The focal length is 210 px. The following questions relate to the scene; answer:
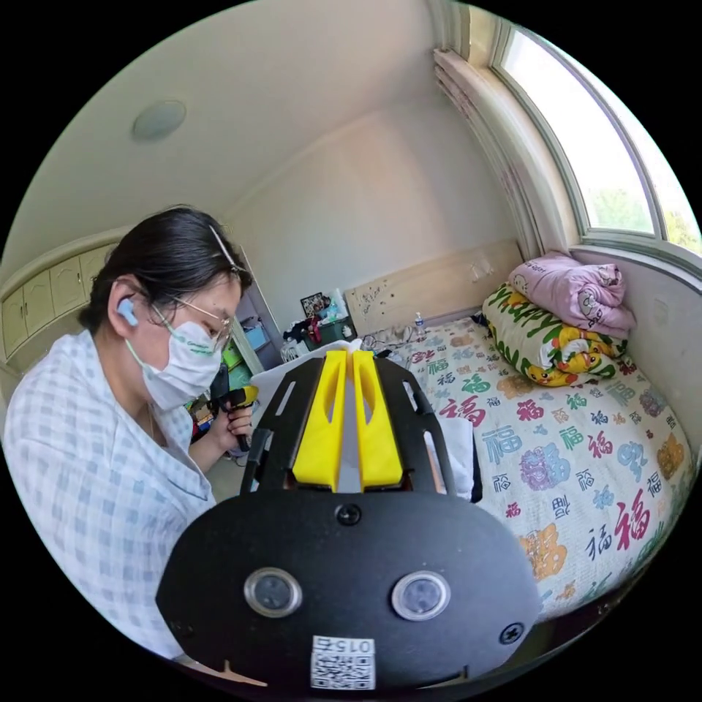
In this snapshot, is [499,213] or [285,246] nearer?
[499,213]

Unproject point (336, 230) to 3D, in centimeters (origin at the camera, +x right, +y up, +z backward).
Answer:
(-22.1, 158.2, -229.5)

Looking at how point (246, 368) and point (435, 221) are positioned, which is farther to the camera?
point (246, 368)

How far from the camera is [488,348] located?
135.8cm

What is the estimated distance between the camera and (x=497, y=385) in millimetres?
1006

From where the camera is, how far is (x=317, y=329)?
2522 mm

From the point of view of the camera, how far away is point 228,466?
7.103 feet

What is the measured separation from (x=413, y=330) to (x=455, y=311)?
2.043 ft

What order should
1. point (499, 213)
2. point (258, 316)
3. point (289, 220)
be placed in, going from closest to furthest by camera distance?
point (499, 213)
point (289, 220)
point (258, 316)

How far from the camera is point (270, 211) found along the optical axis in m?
2.418

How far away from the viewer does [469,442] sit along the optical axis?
2.484ft

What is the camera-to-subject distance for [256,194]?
2.360m

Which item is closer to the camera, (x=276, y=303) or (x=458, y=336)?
(x=458, y=336)

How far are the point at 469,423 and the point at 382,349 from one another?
4.375 feet

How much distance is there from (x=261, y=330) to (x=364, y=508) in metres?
3.647

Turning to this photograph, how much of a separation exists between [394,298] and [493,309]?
121.1 cm

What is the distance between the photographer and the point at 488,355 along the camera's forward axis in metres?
1.298

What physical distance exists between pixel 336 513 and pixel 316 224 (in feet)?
9.563

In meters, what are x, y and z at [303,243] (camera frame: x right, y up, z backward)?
(-0.677, 1.536, -2.482)

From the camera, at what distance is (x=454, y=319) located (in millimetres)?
2096

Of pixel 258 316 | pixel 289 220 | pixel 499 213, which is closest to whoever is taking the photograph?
pixel 499 213

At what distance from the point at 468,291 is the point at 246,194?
3.468m

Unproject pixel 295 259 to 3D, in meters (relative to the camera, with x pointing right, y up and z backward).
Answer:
(-0.810, 1.355, -2.614)
